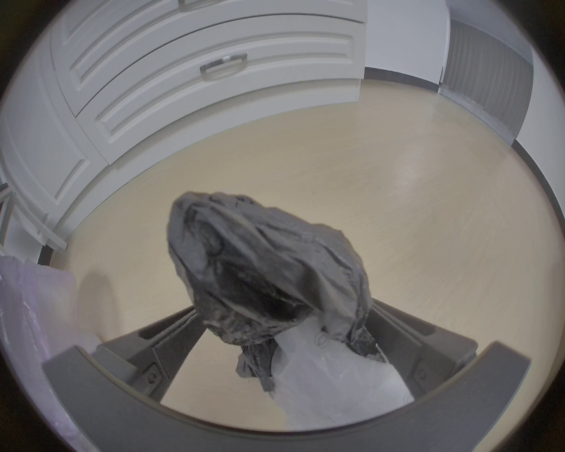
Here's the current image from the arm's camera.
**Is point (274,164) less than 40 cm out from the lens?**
yep

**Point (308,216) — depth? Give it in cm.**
17.9 cm from the camera.

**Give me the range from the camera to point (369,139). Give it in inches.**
I'd estimate 10.1 in.

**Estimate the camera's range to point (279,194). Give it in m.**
It's about 0.204 m away.

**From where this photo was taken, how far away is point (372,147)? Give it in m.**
0.242 m, roughly.

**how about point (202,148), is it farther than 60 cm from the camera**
nope

